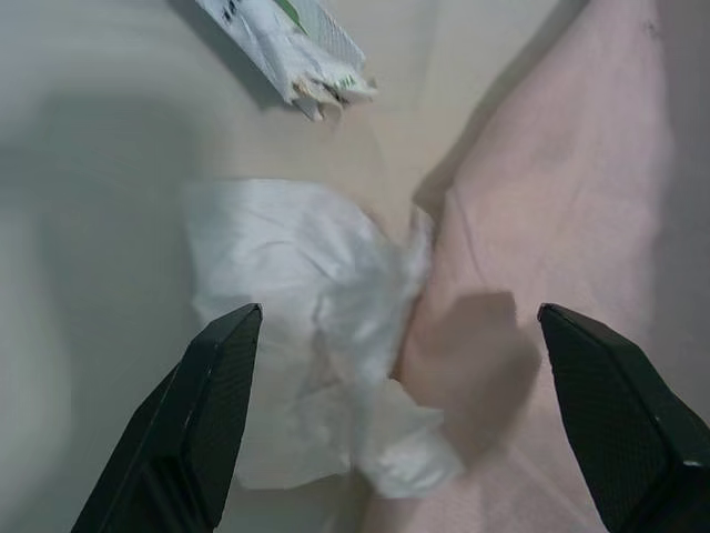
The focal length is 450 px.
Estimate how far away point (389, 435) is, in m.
0.108
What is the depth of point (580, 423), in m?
0.089
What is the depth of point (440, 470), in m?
0.106
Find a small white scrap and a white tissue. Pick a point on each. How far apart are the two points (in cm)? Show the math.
Small white scrap: pixel (292, 39), depth: about 12.5 cm
White tissue: pixel (286, 247), depth: about 11.4 cm
Offset in the image plane: about 5.8 cm
Depth offset = 12.5 - 11.4 = 1.1 cm
Straight-line distance = sqrt(offset in the image plane^2 + depth offset^2) = sqrt(5.8^2 + 1.1^2) = 5.9 cm
